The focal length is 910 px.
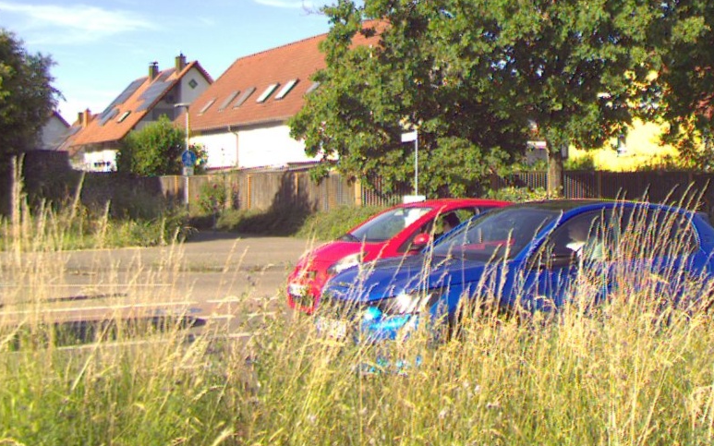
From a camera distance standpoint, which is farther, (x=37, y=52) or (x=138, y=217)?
(x=37, y=52)

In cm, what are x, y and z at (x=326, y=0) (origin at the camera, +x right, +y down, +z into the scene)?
(-82, -595, 2505)

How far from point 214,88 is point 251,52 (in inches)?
149

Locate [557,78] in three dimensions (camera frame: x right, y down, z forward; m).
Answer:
(5.24, -3.59, 23.25)

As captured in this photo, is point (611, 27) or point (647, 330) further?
point (611, 27)

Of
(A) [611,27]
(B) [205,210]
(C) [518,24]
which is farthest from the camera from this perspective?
(B) [205,210]

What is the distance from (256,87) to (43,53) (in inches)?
518

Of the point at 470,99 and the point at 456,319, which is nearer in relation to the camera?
the point at 456,319

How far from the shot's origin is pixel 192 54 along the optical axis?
76.3 metres

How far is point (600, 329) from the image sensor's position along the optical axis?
186 inches

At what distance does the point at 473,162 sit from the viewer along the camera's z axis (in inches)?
1022

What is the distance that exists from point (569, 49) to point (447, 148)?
613 centimetres

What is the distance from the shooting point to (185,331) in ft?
31.8

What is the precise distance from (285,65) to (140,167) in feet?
42.7

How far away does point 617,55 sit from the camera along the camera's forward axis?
21165mm

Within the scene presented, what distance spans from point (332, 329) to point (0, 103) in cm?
1829

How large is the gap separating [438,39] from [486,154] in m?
4.07

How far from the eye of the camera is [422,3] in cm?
2321

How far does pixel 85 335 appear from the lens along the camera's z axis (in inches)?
376

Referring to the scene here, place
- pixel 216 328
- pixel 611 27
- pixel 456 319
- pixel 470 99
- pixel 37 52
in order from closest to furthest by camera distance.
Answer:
pixel 456 319 → pixel 216 328 → pixel 611 27 → pixel 470 99 → pixel 37 52

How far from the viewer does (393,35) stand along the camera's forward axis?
25147mm

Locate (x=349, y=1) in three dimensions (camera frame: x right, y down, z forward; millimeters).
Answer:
(-186, -5829, 24634)

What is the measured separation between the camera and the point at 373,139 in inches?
1056
